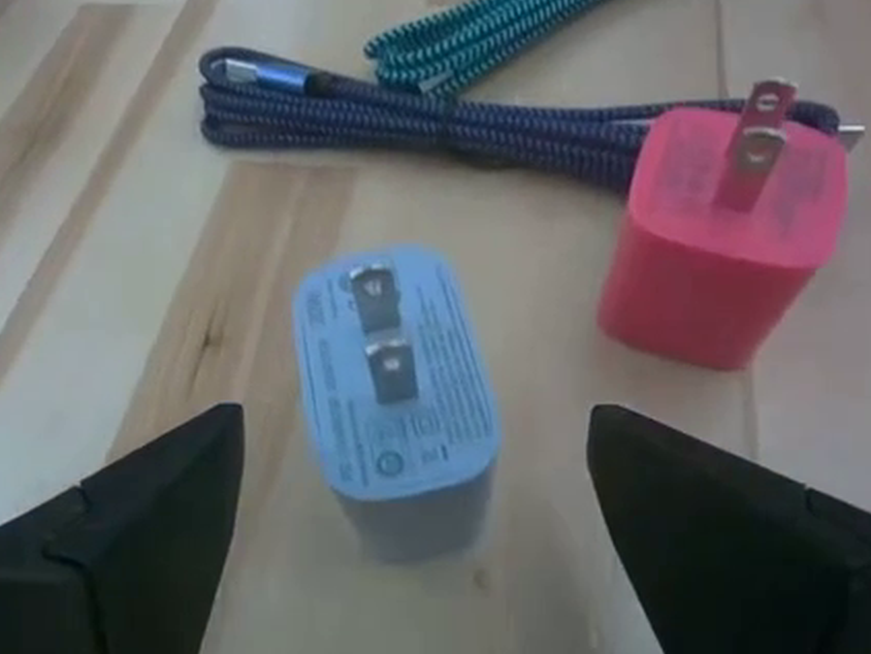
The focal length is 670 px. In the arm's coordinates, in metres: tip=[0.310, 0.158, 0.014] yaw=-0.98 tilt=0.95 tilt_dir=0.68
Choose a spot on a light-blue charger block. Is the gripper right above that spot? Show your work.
Light-blue charger block: at (395, 397)
Going straight down, the gripper lands at: (420, 428)
Error right in the image: about -0.004 m
Error up in the image: about 0.000 m
Image right, in the arm's axes = (cos(yaw), sin(yaw)) = (cos(-0.98), sin(-0.98)) = (0.557, -0.830)
Image up, in the arm's axes = (-sin(yaw), cos(yaw)) = (0.830, 0.557)
Move = error right * image right + error up * image up = -0.004 * (0.557, -0.830) + 0.000 * (0.830, 0.557) = (-0.002, 0.003) m
Target = tip + move = (0.310, 0.158) + (-0.002, 0.003) = (0.308, 0.161) m
Distance to move = sqrt((-0.002)^2 + 0.003^2) = 0.004 m
Lined up (within 0.02 m)? 0.004 < 0.02, so yes
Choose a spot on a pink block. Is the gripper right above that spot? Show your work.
Pink block: at (719, 238)
Going straight down, the gripper lands at: (420, 428)
Error right in the image: about 0.053 m
Error up in the image: about 0.030 m
Image right, in the arm's axes = (cos(yaw), sin(yaw)) = (cos(-0.98), sin(-0.98)) = (0.557, -0.830)
Image up, in the arm's axes = (-sin(yaw), cos(yaw)) = (0.830, 0.557)
Move = error right * image right + error up * image up = 0.053 * (0.557, -0.830) + 0.030 * (0.830, 0.557) = (0.054, -0.027) m
Target = tip + move = (0.310, 0.158) + (0.054, -0.027) = (0.364, 0.131) m
Distance to move = sqrt(0.054^2 + (-0.027)^2) = 0.060 m
Lined up (within 0.02 m)? 0.060 >= 0.02, so no
